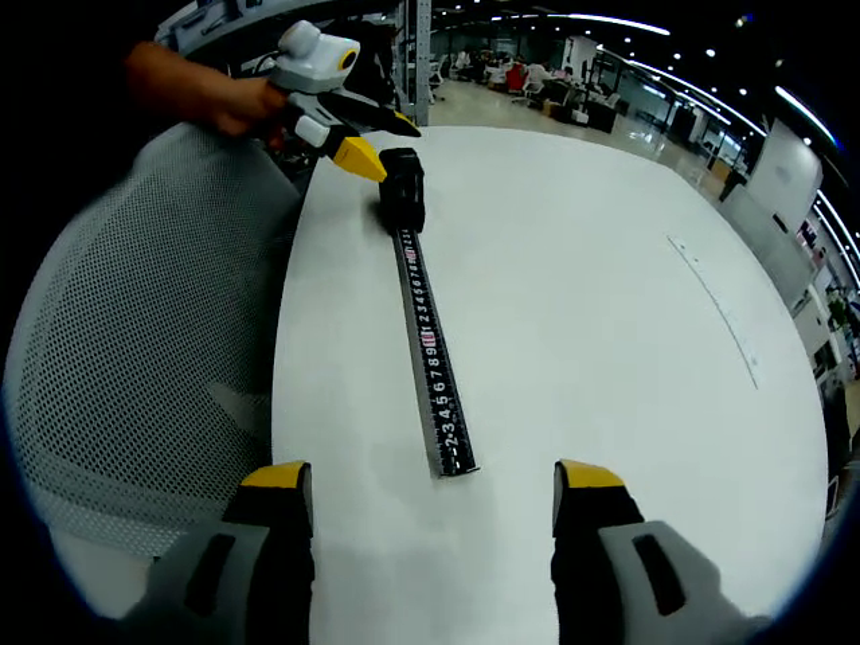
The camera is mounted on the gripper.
1. From this photo, how wide is the tape measure?
That'd be about 2.5 centimeters.
2. I'd like the distance from the camera to the tape measure.
I'd say 18.7 centimeters.
